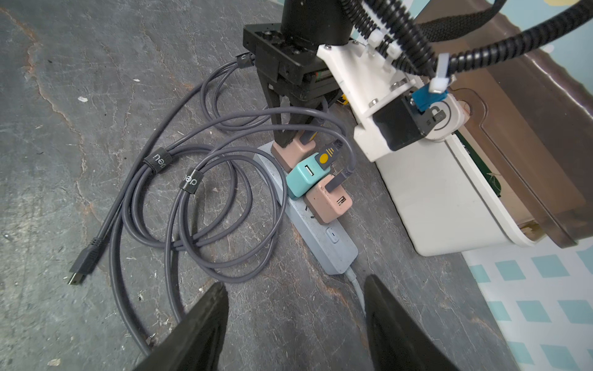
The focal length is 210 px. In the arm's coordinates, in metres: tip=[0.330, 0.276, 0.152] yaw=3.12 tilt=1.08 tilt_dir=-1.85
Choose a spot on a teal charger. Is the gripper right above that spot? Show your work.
Teal charger: at (303, 178)
Spot straight below the gripper: (230, 309)
Offset right in the image: about 0.043 m
Offset up in the image: about 0.111 m
Image right, in the arm's axes = (cos(yaw), sin(yaw)) = (cos(3.12), sin(3.12)) = (-1.000, 0.022)
Image up, in the arm's axes = (-sin(yaw), cos(yaw)) = (-0.022, -1.000)
Move = offset right * image right + offset up * image up = 0.043 * (-1.000, 0.022) + 0.111 * (-0.022, -1.000) = (-0.045, -0.110) m
Goal = tip + move = (0.330, 0.276) + (-0.045, -0.110) = (0.285, 0.166) m
Distance to move = sqrt((-0.045)^2 + (-0.110)^2) = 0.119 m
Lined up (within 0.02 m)? 0.119 >= 0.02, so no
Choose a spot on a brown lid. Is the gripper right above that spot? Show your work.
Brown lid: at (531, 130)
Spot straight below the gripper: (230, 309)
Offset right in the image: about 0.242 m
Offset up in the image: about 0.150 m
Image right, in the arm's axes = (cos(yaw), sin(yaw)) = (cos(3.12), sin(3.12)) = (-1.000, 0.022)
Image up, in the arm's axes = (-sin(yaw), cos(yaw)) = (-0.022, -1.000)
Move = offset right * image right + offset up * image up = 0.242 * (-1.000, 0.022) + 0.150 * (-0.022, -1.000) = (-0.245, -0.145) m
Goal = tip + move = (0.330, 0.276) + (-0.245, -0.145) = (0.085, 0.131) m
Distance to move = sqrt((-0.245)^2 + (-0.145)^2) = 0.285 m
Lined up (within 0.02 m)? 0.285 >= 0.02, so no
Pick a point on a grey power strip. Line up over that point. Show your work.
Grey power strip: at (315, 234)
Spot straight below the gripper: (230, 309)
Offset right in the image: about 0.080 m
Offset up in the image: about 0.073 m
Image right, in the arm's axes = (cos(yaw), sin(yaw)) = (cos(3.12), sin(3.12)) = (-1.000, 0.022)
Image up, in the arm's axes = (-sin(yaw), cos(yaw)) = (-0.022, -1.000)
Move = offset right * image right + offset up * image up = 0.080 * (-1.000, 0.022) + 0.073 * (-0.022, -1.000) = (-0.082, -0.071) m
Goal = tip + move = (0.330, 0.276) + (-0.082, -0.071) = (0.248, 0.205) m
Distance to move = sqrt((-0.082)^2 + (-0.071)^2) = 0.108 m
Lined up to begin with (within 0.02 m)? 0.108 >= 0.02, so no
